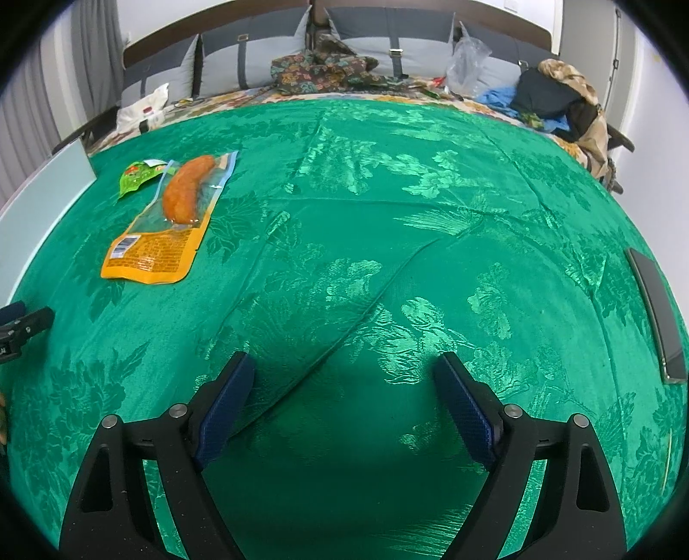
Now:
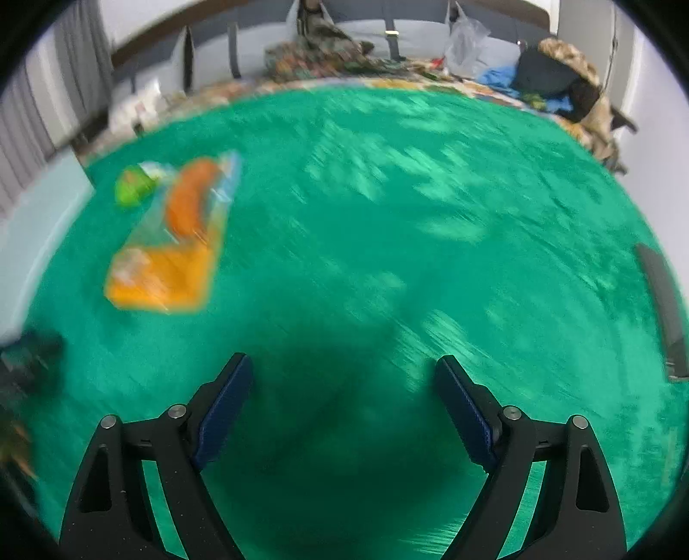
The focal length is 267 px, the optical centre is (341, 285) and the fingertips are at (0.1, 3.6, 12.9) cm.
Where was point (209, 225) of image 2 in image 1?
[204, 215]
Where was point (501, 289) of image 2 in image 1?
[484, 280]
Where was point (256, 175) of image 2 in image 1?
[252, 172]
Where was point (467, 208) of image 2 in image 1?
[453, 207]
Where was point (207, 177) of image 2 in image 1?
[206, 171]
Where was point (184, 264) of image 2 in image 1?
[177, 247]
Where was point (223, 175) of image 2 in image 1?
[221, 170]
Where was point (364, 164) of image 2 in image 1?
[355, 165]
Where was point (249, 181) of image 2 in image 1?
[245, 177]
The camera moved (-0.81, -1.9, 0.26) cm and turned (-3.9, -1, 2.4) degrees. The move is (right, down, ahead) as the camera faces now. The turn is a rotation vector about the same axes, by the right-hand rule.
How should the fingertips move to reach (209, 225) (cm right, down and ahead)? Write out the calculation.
Same point in image 1: (204, 215)
Lens distortion: too large to triangulate
Depth ≈ 18.1 cm
Right of the camera ≈ -10.0 cm
Down from the camera ≈ -4.5 cm
From the fingertips = (right, down, depth) − fingertips = (-10.0, -4.5, 18.1) − (0.1, 3.6, 12.9) = (-10.1, -8.1, 5.2) cm
Between the fingers? no
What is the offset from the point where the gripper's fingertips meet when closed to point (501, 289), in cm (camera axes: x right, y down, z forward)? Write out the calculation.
Same point in image 1: (484, 280)
Lens distortion: large, but it has little effect on this depth
Without the rotation = (484, 280) rotated by (3.9, 1, -2.4) degrees = (490, 255)
Parallax in y = 255 − 289 = -34 px
Pixels from centre = 255 − 285 = -30 px
Depth = (focal length × move down − pixels from centre × move ahead) ÷ parallax = (267 × (-1.9) − (-30) × 0.26) ÷ (-34) = (-507.3 − (-7.8)) ÷ (-34) = -499.5 ÷ (-34) = 14.7 cm
Right of the camera ≈ 10.1 cm
Down from the camera ≈ 0.2 cm
From the fingertips = (right, down, depth) − fingertips = (10.1, 0.2, 14.7) − (0.1, 3.6, 12.9) = (10.0, -3.4, 1.8) cm
Between the fingers? no
